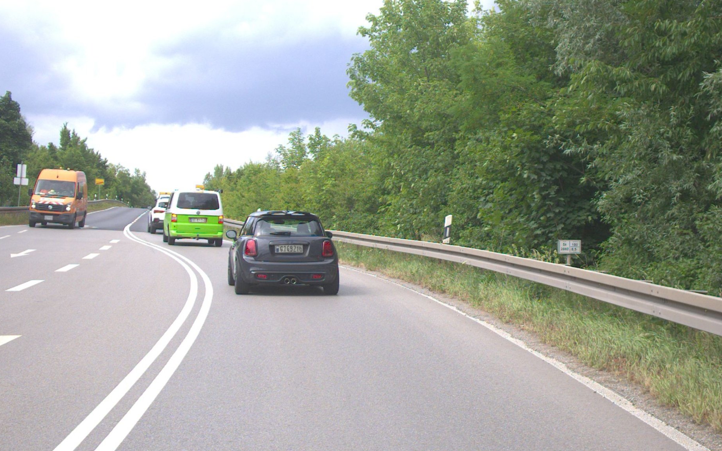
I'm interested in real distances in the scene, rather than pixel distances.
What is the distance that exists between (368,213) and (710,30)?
26.3 metres

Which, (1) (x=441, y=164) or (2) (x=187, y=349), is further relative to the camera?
(1) (x=441, y=164)

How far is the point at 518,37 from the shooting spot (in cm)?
2910

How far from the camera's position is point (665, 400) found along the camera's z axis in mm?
10245

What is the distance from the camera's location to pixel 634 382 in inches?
442

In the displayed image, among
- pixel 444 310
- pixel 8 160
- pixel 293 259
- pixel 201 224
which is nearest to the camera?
pixel 444 310

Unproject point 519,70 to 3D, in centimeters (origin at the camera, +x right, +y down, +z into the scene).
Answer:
(323, -312, 2737)

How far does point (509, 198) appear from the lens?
28622 millimetres

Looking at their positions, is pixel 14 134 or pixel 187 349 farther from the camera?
pixel 14 134

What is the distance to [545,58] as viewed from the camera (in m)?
30.7

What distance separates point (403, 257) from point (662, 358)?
1907 cm

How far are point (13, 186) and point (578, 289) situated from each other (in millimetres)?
59075

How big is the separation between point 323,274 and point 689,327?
962 centimetres

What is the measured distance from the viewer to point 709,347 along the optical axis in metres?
12.1

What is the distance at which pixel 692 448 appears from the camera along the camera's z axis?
841 centimetres

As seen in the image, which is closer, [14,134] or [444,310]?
[444,310]

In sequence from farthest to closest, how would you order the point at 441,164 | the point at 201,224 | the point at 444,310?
1. the point at 201,224
2. the point at 441,164
3. the point at 444,310

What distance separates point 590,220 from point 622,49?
4370 millimetres

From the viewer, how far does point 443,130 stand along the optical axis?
37138 millimetres

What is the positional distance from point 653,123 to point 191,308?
296 inches

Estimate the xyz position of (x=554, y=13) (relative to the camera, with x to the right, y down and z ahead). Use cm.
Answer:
(409, -445, 2848)

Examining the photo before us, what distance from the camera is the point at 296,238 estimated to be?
21.8 m

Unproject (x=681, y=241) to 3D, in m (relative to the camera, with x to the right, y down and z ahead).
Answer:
(4.89, 0.24, 20.55)
